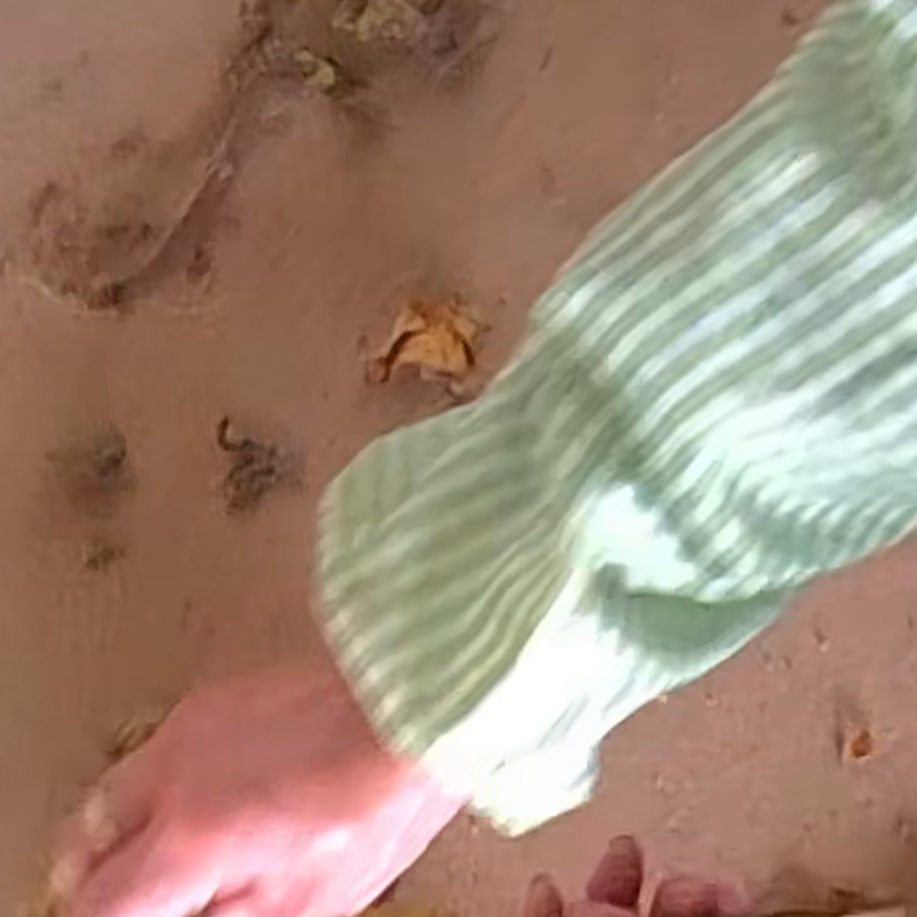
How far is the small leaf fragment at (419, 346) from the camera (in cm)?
52.3
